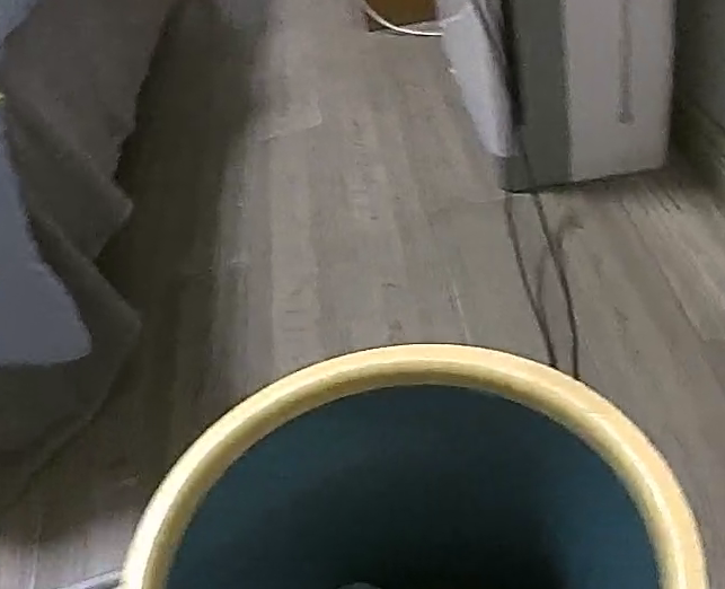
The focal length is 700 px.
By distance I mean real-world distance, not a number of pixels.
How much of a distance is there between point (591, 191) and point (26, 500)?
30.32 inches

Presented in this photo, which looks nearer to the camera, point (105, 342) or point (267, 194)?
point (105, 342)

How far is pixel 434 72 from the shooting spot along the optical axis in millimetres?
1172

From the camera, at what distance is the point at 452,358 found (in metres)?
0.34

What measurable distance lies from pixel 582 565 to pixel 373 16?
1209 mm

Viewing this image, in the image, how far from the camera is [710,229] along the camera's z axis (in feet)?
2.48

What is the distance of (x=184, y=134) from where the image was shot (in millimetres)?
1196

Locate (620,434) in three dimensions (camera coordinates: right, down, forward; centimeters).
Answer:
(11.6, 6.1, 29.1)

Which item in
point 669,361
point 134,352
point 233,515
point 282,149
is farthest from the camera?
point 282,149

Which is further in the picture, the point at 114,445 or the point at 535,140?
the point at 535,140

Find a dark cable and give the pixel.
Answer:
[567, 291]

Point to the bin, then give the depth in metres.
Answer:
[180, 581], 0.309 metres

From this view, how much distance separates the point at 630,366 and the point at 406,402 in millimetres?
369

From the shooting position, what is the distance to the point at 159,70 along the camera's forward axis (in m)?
1.48

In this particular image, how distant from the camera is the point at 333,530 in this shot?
39.7cm

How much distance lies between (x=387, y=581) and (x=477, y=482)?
0.373ft

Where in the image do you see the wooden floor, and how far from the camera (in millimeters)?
(361, 220), 891 millimeters

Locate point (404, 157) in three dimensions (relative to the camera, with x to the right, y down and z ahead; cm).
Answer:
(5.8, -19.7, 98.2)

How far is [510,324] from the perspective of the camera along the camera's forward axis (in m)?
0.71

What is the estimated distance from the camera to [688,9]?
76.2 cm
